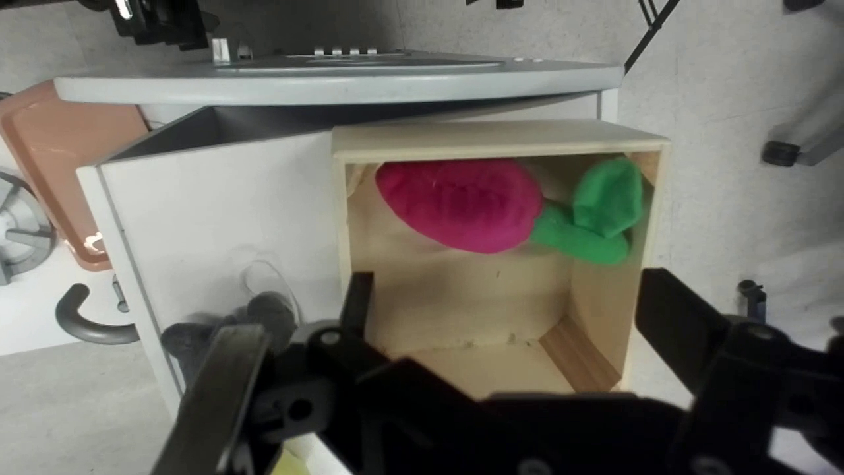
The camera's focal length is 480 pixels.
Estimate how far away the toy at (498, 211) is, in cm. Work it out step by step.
True span ~ 9.7 cm
Edges: (394, 213), (641, 210)
Span in the image = sqrt((641 - 394)**2 + (213 - 210)**2) = 247 px
Depth = focal length * true span / span in the image = 480 * 9.7 / 247 = 18.9 cm
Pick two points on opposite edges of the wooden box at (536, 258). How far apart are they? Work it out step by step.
True span ~ 12.3 cm
Edges: (340, 262), (649, 256)
Span in the image = sqrt((649 - 340)**2 + (262 - 256)**2) = 309 px
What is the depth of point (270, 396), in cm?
10.8
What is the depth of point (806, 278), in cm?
131.1
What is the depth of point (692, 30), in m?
1.027
